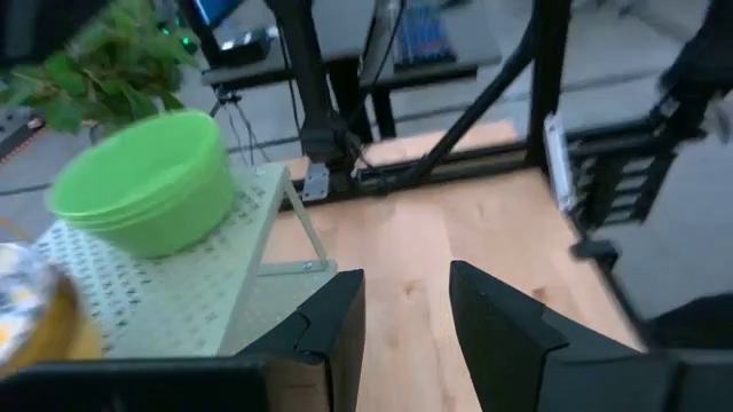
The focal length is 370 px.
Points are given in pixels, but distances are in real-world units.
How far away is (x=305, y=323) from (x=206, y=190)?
0.671 ft

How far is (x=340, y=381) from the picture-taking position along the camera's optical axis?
0.070 m

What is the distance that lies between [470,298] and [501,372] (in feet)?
0.060

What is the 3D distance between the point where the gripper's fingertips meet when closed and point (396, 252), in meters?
0.487

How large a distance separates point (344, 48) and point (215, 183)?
2.349ft

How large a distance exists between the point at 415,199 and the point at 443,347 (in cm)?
28.0

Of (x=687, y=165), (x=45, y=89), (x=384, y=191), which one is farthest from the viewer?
(x=687, y=165)

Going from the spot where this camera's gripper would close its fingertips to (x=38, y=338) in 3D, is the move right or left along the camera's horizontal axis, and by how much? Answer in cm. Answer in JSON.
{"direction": "left", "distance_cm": 14.2}

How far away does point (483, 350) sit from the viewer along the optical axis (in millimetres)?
80

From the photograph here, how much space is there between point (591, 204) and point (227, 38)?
0.933 meters

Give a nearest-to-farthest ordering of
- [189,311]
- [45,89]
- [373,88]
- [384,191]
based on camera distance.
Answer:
[189,311], [45,89], [384,191], [373,88]

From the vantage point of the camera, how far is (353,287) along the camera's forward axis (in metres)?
0.086

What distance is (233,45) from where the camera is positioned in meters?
0.926

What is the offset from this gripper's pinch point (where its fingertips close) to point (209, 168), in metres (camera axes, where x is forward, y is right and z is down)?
(0.137, -0.117, -0.046)

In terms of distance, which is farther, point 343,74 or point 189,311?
point 343,74

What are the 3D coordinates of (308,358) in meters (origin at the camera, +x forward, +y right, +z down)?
(0.056, -0.009, 0.023)

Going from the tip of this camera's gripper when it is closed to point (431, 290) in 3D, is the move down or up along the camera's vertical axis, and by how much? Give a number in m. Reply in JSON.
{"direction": "down", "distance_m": 0.096}

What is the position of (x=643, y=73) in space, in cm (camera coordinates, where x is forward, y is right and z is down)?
(227.1, 169.7, -84.3)

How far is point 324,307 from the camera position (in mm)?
76

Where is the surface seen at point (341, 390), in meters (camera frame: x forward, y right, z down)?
(0.071, -0.005, 0.035)

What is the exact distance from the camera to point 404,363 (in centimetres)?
46.3

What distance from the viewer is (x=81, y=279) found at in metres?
0.258

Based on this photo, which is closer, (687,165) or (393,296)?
(393,296)

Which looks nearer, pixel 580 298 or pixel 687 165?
pixel 580 298

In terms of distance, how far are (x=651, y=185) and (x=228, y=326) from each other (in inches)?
30.27

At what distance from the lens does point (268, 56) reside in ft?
3.126

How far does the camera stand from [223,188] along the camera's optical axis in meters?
0.261
